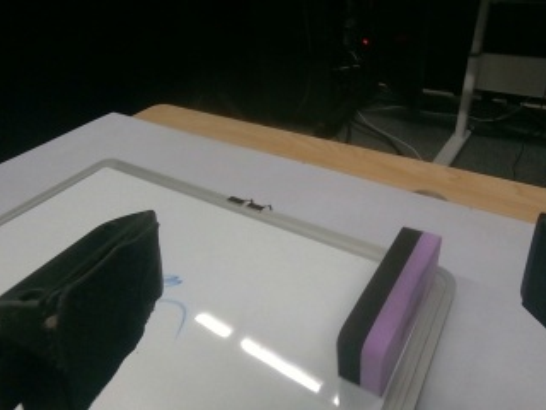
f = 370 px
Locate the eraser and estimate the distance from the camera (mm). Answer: (389,311), 209mm
